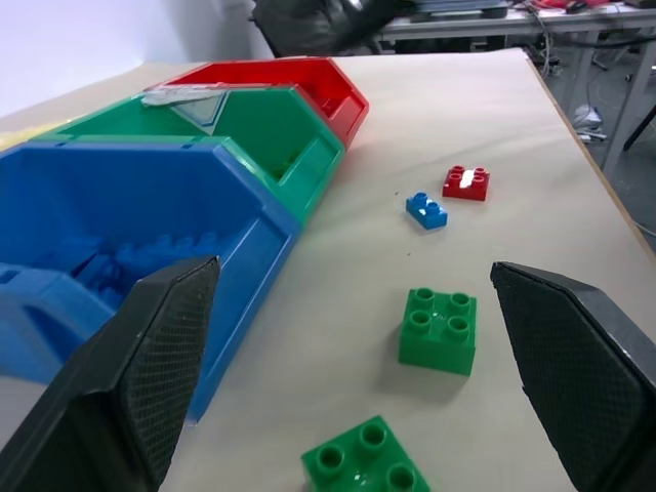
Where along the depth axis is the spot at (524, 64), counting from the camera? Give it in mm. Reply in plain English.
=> 625 millimetres from the camera.
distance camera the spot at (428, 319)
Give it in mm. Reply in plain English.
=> Looks like 177 millimetres.
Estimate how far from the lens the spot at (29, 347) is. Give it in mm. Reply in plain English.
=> I'd estimate 143 millimetres.
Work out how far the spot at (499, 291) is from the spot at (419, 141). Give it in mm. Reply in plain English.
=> They're about 329 millimetres apart.
